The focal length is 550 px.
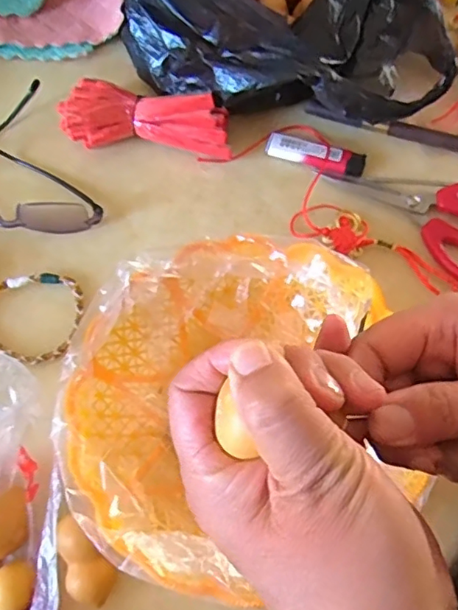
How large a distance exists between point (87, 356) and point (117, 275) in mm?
49

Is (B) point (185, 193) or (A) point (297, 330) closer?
(A) point (297, 330)

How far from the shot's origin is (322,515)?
174 millimetres

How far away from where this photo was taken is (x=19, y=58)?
1.638 ft

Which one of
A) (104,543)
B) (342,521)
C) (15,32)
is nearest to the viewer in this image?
(342,521)

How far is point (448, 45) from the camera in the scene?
46.9 centimetres

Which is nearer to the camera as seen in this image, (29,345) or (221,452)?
(221,452)

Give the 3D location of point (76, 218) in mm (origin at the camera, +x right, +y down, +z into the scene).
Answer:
(-113, -64, 414)

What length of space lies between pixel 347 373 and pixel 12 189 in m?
0.338

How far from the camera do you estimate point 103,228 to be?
1.399 feet

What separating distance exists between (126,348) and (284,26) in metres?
0.259

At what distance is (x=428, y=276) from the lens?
1.328 ft

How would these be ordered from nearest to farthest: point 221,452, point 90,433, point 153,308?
point 221,452 < point 90,433 < point 153,308

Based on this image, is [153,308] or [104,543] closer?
[104,543]

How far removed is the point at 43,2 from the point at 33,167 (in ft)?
0.563

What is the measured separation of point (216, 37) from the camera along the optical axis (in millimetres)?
421

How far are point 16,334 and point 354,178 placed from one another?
0.917 feet

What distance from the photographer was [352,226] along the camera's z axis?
1.367ft

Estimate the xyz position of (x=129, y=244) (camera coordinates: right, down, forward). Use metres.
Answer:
(-0.075, -0.046, 0.421)

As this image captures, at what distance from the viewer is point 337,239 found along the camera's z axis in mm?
412

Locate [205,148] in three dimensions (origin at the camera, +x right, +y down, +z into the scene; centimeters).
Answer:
(-1.9, -12.6, 44.1)

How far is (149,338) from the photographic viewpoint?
364 mm

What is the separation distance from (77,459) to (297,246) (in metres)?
0.179
